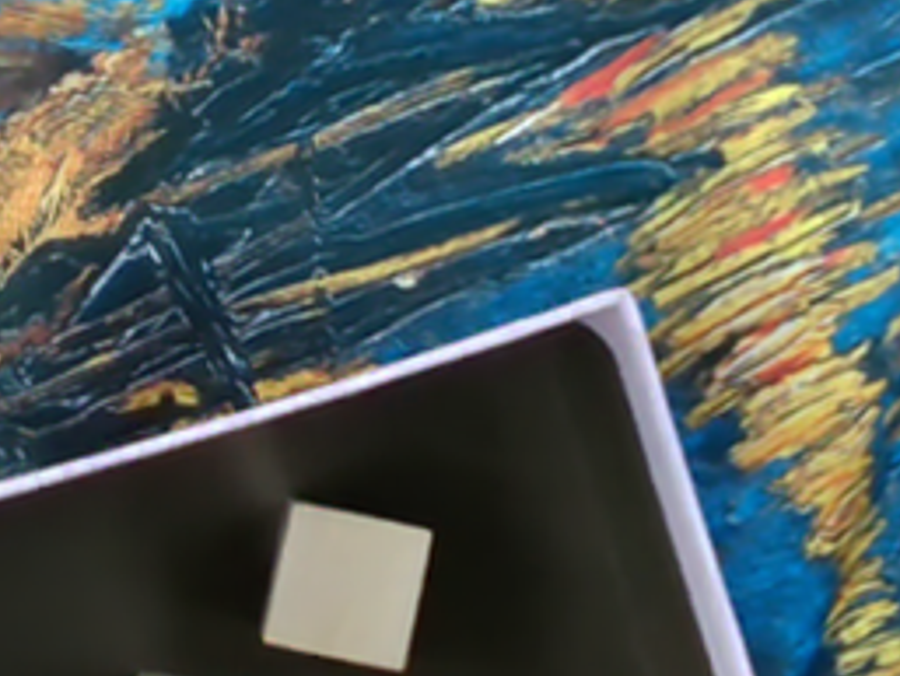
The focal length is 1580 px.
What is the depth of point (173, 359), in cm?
35.9
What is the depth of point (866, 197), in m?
0.357
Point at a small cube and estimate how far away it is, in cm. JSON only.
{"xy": [351, 562], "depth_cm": 32.9}
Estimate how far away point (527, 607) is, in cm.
35.4
